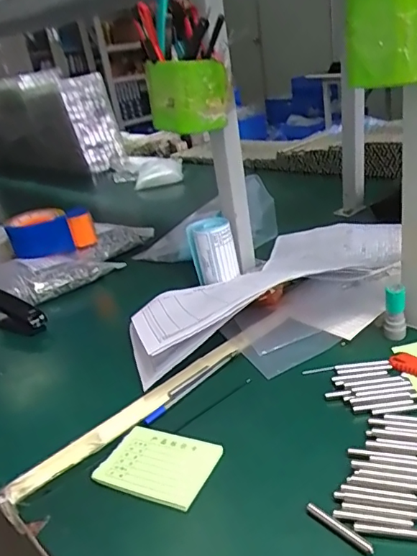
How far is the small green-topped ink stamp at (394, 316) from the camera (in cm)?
56.7
